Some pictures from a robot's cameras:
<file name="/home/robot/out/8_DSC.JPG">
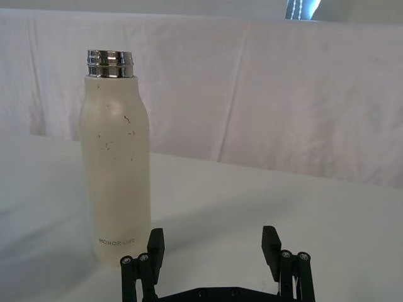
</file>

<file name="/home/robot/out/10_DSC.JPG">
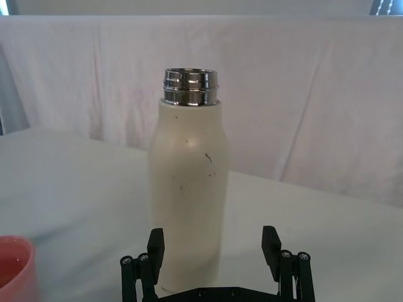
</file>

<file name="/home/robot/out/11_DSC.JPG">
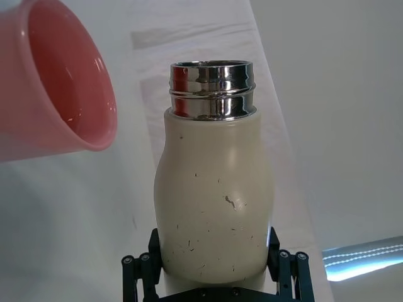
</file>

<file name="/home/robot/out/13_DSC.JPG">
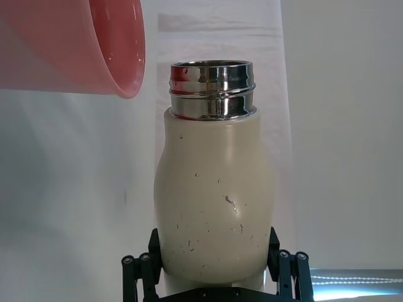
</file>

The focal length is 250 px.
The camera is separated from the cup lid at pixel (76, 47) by 8.2 cm.
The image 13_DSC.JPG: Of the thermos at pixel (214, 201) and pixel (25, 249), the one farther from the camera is pixel (25, 249).
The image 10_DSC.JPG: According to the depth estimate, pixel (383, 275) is 29.7 cm from the camera.
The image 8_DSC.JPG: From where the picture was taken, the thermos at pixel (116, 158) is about 22.5 cm away.
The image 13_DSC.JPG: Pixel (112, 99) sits 30.0 cm from the camera.
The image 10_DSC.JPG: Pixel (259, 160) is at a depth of 55.7 cm.
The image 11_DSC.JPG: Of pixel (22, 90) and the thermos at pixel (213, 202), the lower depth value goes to pixel (22, 90).
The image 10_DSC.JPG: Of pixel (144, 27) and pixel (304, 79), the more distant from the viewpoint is pixel (144, 27).
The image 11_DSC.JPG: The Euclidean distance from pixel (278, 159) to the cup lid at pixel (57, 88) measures 49.4 cm.
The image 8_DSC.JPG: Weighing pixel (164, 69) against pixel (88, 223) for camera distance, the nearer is pixel (88, 223).
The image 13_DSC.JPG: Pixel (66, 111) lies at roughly 20.4 cm from the camera.
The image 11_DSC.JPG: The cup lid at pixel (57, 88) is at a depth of 13.5 cm.
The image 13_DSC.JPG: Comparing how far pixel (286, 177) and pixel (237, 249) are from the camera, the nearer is pixel (237, 249).
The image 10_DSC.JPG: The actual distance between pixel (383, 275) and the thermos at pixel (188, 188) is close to 28.5 cm.
